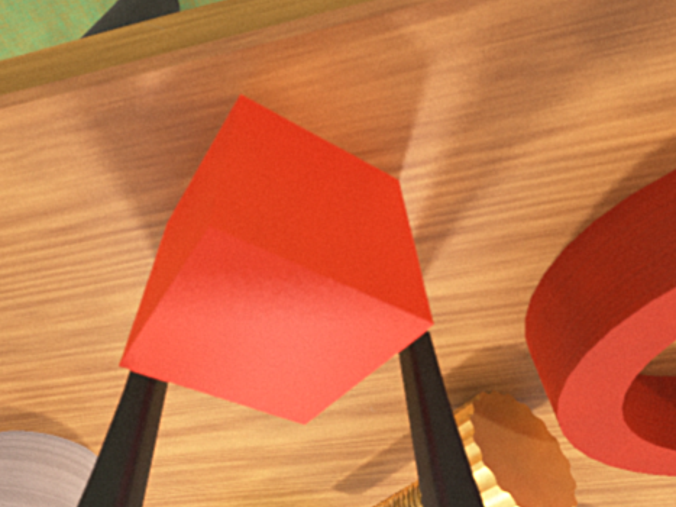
What's the as-the-crow-flies distance from the bolt near (503, 471) to the block near (280, 273)? (Unit: inches) Reply in plain English. distance from the bolt near (503, 471) to the block near (280, 273) is roughly 4 inches
What's the as-the-crow-flies distance from the point at (181, 94) to the point at (42, 36)? (Unit: inches) Reply in plain English. distance from the point at (181, 94) to the point at (42, 36) is roughly 37 inches
What's the as-the-crow-flies distance from the point at (252, 99) to the cylinder near (12, 501)? (Unit: inches) Reply in plain English. distance from the point at (252, 99) to the cylinder near (12, 501) is roughly 7 inches
What's the as-the-crow-flies distance from the point at (421, 96) to the point at (507, 160)? (Unit: inches) Reply in plain English. distance from the point at (421, 96) to the point at (507, 160) is roughly 1 inch
What's the as-the-crow-flies distance from the point at (28, 144) to the point at (511, 386)? (Unit: inches) Reply in plain English. distance from the point at (28, 144) to the point at (511, 386) is roughly 6 inches
